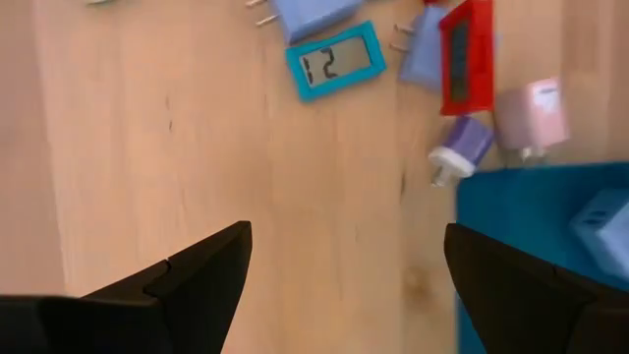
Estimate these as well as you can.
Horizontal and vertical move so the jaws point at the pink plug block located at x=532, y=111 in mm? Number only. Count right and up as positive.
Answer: [133, 26]
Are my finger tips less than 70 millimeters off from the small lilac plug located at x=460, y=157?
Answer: No.
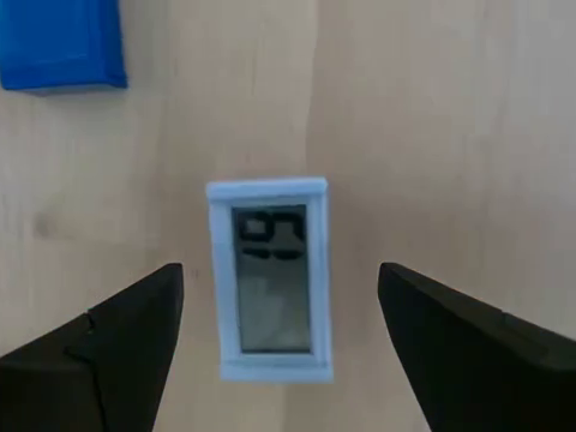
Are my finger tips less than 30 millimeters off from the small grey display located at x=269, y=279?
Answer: Yes.
